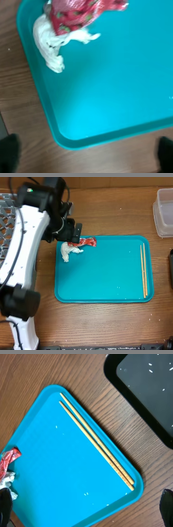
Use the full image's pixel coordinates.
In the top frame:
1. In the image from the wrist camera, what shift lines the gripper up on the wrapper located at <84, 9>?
That's 0.3 inches to the left and 2.9 inches up.
